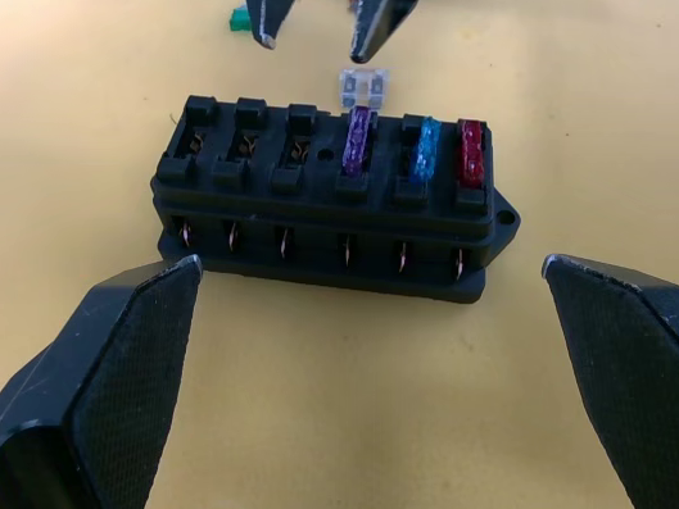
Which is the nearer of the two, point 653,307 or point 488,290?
point 653,307

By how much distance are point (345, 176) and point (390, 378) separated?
0.053 meters

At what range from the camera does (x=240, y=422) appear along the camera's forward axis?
4.98 inches

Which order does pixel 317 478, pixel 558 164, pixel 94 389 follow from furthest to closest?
1. pixel 558 164
2. pixel 317 478
3. pixel 94 389

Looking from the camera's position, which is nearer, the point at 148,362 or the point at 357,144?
the point at 148,362

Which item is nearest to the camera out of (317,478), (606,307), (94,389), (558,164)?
(94,389)

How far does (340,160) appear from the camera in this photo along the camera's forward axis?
13.6 centimetres

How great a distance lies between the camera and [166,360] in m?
0.083

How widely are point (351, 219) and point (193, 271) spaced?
0.048 meters

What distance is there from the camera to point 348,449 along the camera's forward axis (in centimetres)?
12.3

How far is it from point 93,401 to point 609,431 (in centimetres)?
7.7

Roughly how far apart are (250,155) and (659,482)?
0.379 feet

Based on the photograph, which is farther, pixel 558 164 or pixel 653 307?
pixel 558 164

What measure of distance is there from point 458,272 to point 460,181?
24 mm

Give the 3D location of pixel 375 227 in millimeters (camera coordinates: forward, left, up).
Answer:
(131, -9, 7)

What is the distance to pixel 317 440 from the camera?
124mm

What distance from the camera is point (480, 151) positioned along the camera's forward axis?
0.132 m

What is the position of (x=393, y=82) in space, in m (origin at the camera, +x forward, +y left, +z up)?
(0.190, -0.020, 0.066)

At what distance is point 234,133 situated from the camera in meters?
0.143

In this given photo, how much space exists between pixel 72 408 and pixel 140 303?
19 millimetres

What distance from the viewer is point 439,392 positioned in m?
0.129

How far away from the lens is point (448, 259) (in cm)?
13.7

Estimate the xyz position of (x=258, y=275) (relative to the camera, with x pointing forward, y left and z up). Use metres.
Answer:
(0.148, 0.023, -0.006)
